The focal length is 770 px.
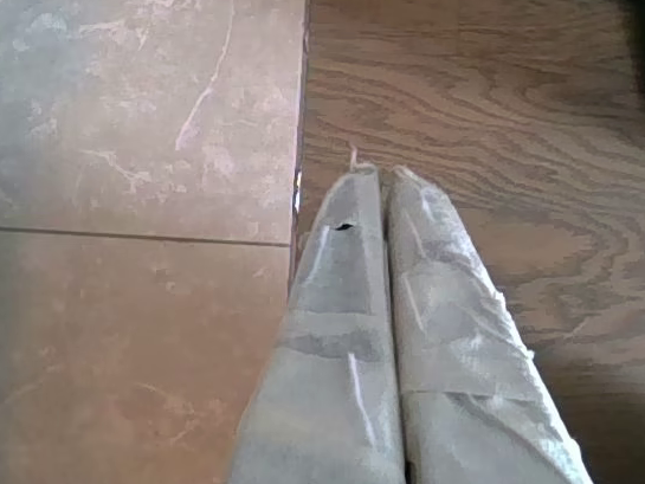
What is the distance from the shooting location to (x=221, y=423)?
585mm

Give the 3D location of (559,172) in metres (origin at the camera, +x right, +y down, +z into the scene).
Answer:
(0.195, -0.055, 0.607)

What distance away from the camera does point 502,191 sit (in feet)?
1.991

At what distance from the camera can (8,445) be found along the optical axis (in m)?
0.583

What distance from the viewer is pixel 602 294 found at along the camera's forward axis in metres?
0.597

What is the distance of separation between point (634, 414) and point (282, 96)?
375 mm

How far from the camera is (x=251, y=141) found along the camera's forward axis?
0.614 meters

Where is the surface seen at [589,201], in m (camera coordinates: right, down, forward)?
(0.219, -0.031, 0.604)

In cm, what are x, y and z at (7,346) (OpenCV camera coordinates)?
(-24.3, 8.3, 59.2)

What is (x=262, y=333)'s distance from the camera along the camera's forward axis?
59.5 cm

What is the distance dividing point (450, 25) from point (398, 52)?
0.160ft

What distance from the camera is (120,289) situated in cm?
59.8

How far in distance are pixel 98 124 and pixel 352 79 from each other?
8.27 inches

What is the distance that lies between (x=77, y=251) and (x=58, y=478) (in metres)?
0.176

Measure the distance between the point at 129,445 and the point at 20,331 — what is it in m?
0.124

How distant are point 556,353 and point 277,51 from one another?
1.084 ft

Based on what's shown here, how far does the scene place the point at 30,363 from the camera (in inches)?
23.25

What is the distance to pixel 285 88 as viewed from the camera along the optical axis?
0.618 metres
